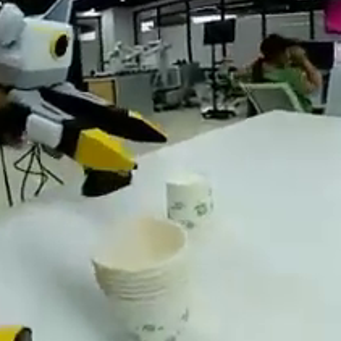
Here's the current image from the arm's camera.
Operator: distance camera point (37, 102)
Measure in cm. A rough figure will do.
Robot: roughly 28 cm
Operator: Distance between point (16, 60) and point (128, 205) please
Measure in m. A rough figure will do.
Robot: roughly 0.35 m
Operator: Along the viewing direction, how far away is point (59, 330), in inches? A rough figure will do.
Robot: roughly 12 in
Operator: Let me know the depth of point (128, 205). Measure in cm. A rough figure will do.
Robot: roughly 57 cm
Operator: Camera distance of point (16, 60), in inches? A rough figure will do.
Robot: roughly 11 in
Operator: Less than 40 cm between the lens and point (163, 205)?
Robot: no
